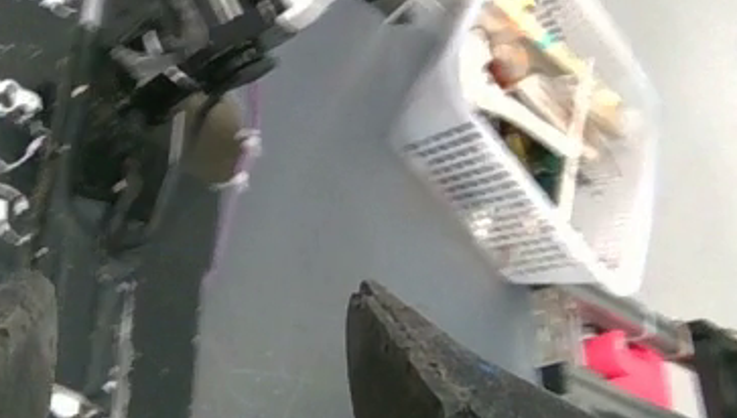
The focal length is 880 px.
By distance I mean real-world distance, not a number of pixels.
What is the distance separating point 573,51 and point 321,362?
49.7 centimetres

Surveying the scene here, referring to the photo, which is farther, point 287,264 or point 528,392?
point 287,264

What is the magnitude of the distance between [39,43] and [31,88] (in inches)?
1.43

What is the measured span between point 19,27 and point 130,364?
0.747 ft

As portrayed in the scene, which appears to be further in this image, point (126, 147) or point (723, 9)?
point (723, 9)

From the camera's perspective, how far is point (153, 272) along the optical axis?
21.63 inches

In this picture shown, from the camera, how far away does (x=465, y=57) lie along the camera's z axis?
752 mm

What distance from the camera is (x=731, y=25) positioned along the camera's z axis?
8.271ft

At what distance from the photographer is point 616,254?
0.846m

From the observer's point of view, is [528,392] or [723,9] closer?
[528,392]

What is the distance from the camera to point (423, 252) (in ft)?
2.557

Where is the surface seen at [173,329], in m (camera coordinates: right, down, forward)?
(-0.123, 0.076, 0.546)

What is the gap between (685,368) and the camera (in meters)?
1.045

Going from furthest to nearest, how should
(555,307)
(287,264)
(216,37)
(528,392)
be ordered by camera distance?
(555,307) → (287,264) → (216,37) → (528,392)

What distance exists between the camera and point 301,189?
68.8 centimetres

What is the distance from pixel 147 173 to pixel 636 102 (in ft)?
1.944

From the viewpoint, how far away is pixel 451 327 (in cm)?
77.0

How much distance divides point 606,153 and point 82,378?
0.617 m

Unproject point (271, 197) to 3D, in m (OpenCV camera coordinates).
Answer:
(-0.075, -0.009, 0.660)

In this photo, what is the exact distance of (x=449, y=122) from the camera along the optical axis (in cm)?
74.0

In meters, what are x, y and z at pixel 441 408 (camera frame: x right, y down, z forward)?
(0.007, 0.020, 0.090)

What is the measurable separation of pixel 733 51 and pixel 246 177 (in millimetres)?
2154

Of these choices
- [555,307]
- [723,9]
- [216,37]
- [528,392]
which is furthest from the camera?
[723,9]
